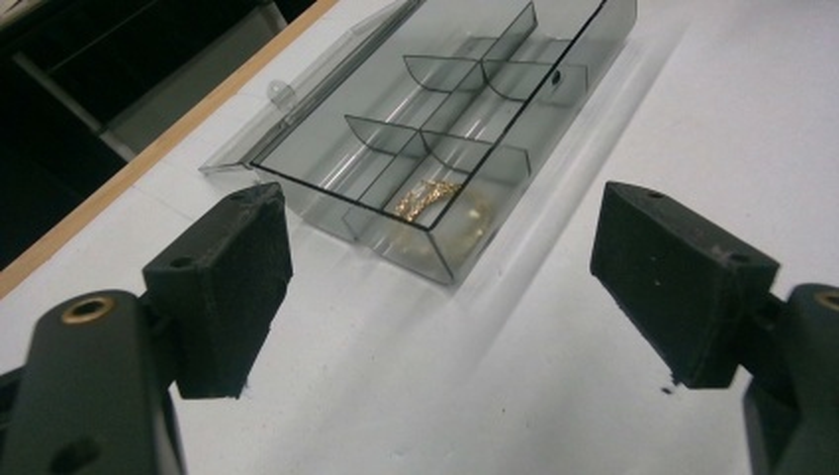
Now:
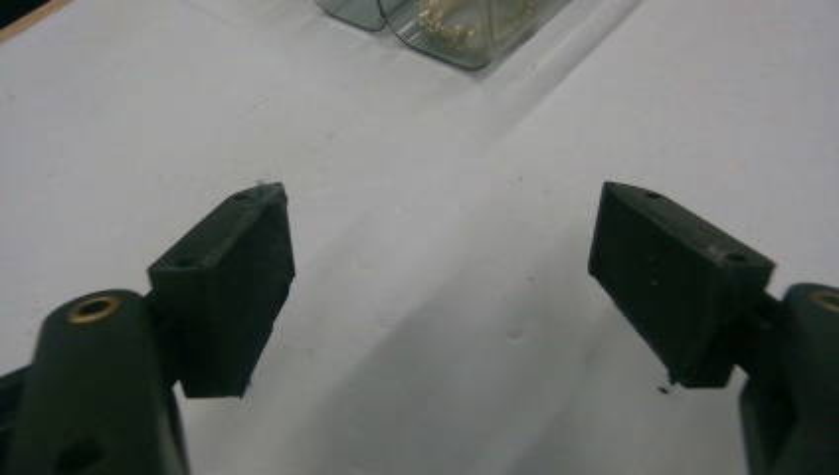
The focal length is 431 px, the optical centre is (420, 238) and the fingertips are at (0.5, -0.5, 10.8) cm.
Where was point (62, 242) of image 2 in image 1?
out of view
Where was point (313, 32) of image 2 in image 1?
[298, 243]
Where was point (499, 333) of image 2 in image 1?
out of view
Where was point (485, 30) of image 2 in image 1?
[449, 244]
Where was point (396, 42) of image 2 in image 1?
[373, 253]
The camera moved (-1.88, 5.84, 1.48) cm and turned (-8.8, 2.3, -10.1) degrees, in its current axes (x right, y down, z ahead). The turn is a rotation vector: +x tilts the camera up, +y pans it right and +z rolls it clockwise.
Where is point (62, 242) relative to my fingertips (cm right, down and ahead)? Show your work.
In image 1: out of view, so can't triangulate
Estimated depth ≈ 17.0 cm
Right of the camera ≈ -14.3 cm
Down from the camera ≈ 0.2 cm
Offset = (right, down, depth) - fingertips = (-14.3, 0.2, 17.0) - (0.5, -0.5, 10.8) = (-14.8, 0.7, 6.2) cm
Would closing now pinch that exact spot? no
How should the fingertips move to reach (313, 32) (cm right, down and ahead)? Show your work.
In image 1: (298, 243)
Lens distortion: small
With the camera's turn undone = (298, 243) rotated by (8.8, -2.3, 10.1) degrees = (284, 153)
Shift in y = 153 - 32 = 121 px
Pixels from centre = 153 - 238 = -85 px
Depth = (focal length · move down - pixels from centre · move ahead) / shift = (431 · 5.84 - (-85) · 1.48) / 121 = (2517.04 - (-125.8)) / 121 = 2642.84 / 121 = 21.8 cm
Right of the camera = (x - centre x) · depth / focal length = (313 - 420) · 21.8 / 431 = -5.4 cm
Down from the camera = (y - centre y) · depth / focal length = (32 - 238) · 21.8 / 431 = -10.4 cm
Offset = (right, down, depth) - fingertips = (-5.4, -10.4, 21.8) - (0.5, -0.5, 10.8) = (-5.9, -9.9, 11.0) cm
Would closing now pinch that exact spot? no
